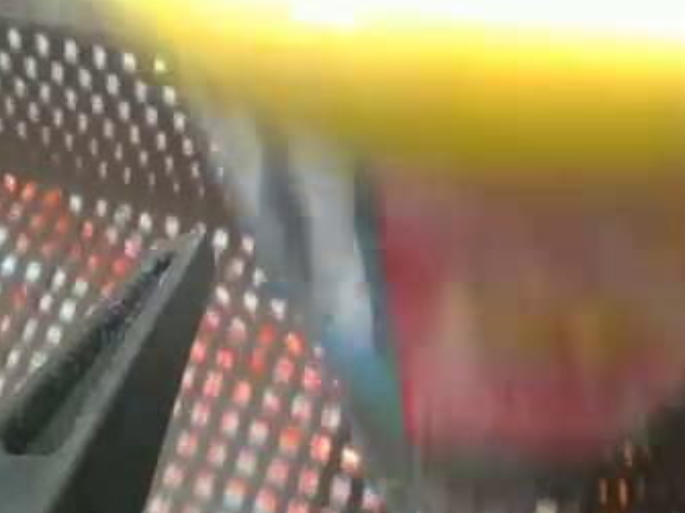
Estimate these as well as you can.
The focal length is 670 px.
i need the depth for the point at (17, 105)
About 27.8 cm.

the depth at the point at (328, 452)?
About 23.8 cm.

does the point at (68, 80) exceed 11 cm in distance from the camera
Yep.

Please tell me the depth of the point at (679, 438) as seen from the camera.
About 16.7 cm.

